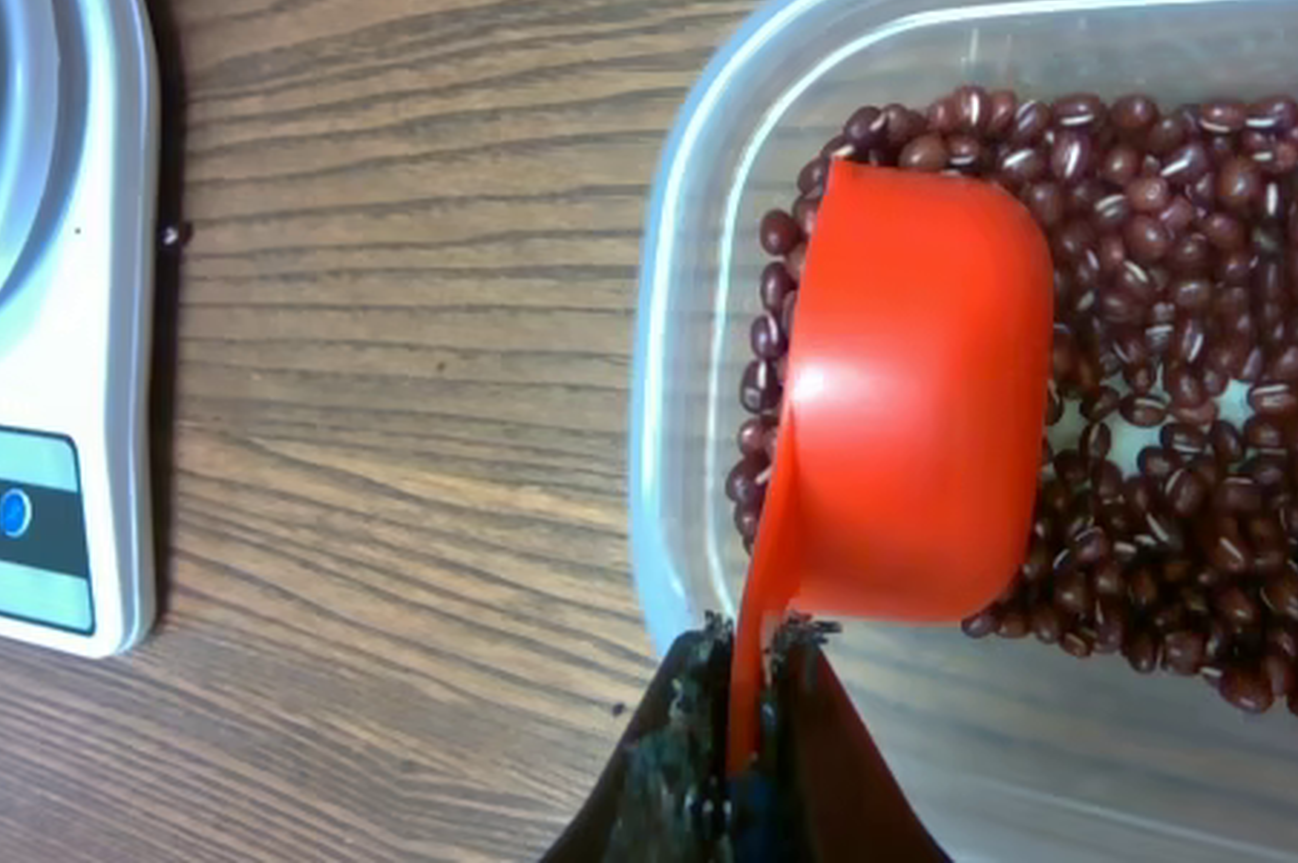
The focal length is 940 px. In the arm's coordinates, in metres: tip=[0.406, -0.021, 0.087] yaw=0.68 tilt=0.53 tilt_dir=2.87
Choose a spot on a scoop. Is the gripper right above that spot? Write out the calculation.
Scoop: pixel (896, 522)
Spot straight below the gripper: (823, 624)
Offset right in the picture ≈ 0.009 m
Offset up in the picture ≈ 0.014 m
Picture right, in the arm's axes = (cos(yaw), sin(yaw)) = (cos(0.68), sin(0.68)) = (0.778, 0.629)
Picture up, in the arm's axes = (-sin(yaw), cos(yaw)) = (-0.629, 0.778)
Move = offset right × picture right + offset up × picture up = 0.009 × (0.778, 0.629) + 0.014 × (-0.629, 0.778) = (-0.002, 0.017) m
New position = tip + move = (0.406, -0.021) + (-0.002, 0.017) = (0.404, -0.004) m
Length of the move = √((-0.002)² + 0.017²) = 0.017 m
Lined up (within 0.02 m)? 0.017 < 0.02, so yes
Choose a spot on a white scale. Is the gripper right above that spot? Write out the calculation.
White scale: pixel (7, 355)
Spot straight below the gripper: (823, 624)
Offset right in the picture ≈ -0.241 m
Offset up in the picture ≈ 0.029 m
Picture right, in the arm's axes = (cos(yaw), sin(yaw)) = (cos(0.68), sin(0.68)) = (0.778, 0.629)
Picture up, in the arm's axes = (-sin(yaw), cos(yaw)) = (-0.629, 0.778)
Move = offset right × picture right + offset up × picture up = -0.241 × (0.778, 0.629) + 0.029 × (-0.629, 0.778) = (-0.206, -0.129) m
New position = tip + move = (0.406, -0.021) + (-0.206, -0.129) = (0.200, -0.150) m
Length of the move = √((-0.206)² + (-0.129)²) = 0.243 m
Lined up (within 0.02 m)? 0.243 ≥ 0.02, so no
